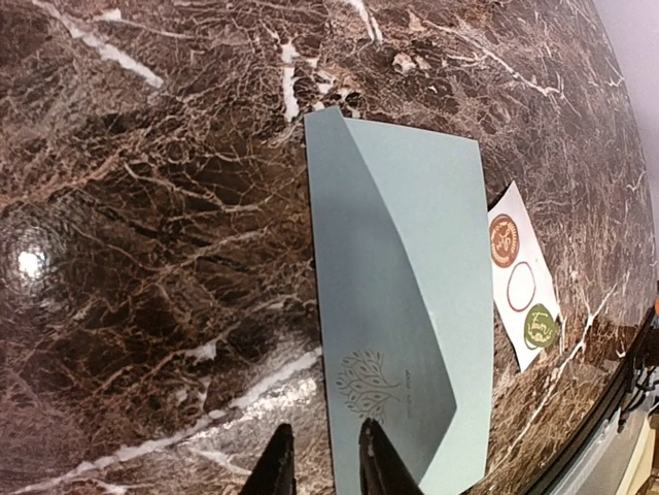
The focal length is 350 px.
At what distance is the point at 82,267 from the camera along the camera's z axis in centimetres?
10.2

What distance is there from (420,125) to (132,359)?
0.17m

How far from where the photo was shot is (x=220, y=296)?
124 millimetres

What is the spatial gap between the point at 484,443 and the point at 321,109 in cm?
21.8

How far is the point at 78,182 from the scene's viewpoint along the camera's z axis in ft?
0.33

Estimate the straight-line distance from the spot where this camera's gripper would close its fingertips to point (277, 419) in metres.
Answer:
0.05

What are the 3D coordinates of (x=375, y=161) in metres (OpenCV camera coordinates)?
(0.024, -0.039, 0.154)

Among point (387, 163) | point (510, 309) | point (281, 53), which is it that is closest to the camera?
point (281, 53)

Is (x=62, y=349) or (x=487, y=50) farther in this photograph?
(x=487, y=50)

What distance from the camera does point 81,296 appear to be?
10.1 centimetres

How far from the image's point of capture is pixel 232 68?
12.7cm

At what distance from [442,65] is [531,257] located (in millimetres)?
139

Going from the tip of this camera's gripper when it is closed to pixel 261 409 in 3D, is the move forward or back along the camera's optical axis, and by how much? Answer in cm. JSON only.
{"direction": "forward", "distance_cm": 3.6}

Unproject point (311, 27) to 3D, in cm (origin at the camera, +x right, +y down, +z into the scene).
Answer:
(-0.4, -10.4, 14.4)

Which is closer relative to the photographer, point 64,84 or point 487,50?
point 64,84

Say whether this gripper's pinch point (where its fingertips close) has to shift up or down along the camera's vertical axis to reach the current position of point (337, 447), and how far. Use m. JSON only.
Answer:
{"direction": "down", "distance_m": 0.035}

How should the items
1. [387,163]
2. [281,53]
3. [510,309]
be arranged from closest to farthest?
[281,53] → [387,163] → [510,309]

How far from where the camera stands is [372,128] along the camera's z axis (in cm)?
15.5

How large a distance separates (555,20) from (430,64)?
0.28 metres

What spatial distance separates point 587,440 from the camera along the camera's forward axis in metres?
0.28

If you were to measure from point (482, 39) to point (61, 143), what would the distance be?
260 mm

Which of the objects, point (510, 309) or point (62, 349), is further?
point (510, 309)

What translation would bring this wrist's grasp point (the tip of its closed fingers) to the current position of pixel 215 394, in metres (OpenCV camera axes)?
(-0.042, 0.000, 0.028)

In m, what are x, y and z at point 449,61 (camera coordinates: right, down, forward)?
(0.078, -0.114, 0.185)

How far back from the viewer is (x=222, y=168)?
12.5 centimetres

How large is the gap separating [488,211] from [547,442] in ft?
0.72

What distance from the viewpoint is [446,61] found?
7.22 inches
